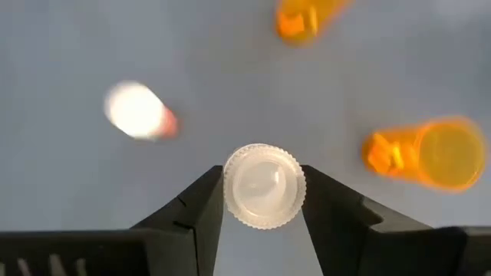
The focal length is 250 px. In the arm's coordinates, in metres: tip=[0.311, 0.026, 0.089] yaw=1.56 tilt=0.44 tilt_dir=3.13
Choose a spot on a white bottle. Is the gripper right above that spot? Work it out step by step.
White bottle: pixel (265, 186)
Spot straight below the gripper: (268, 179)
Gap right in the picture ≈ -0.002 m
Gap up in the picture ≈ -0.002 m
Picture right, in the arm's axes = (cos(yaw), sin(yaw)) = (cos(1.56), sin(1.56)) = (0.011, 1.000)
Picture up, in the arm's axes = (-sin(yaw), cos(yaw)) = (-1.000, 0.011)
Move = gap right × picture right + gap up × picture up = -0.002 × (0.011, 1.000) + (-0.002) × (-1.000, 0.011) = (0.002, -0.002) m
New position = tip + move = (0.311, 0.026) + (0.002, -0.002) = (0.313, 0.024) m
Distance to move = √(0.002² + (-0.002)²) = 0.003 m
Lined up (within 0.02 m)? 0.003 < 0.02, so yes
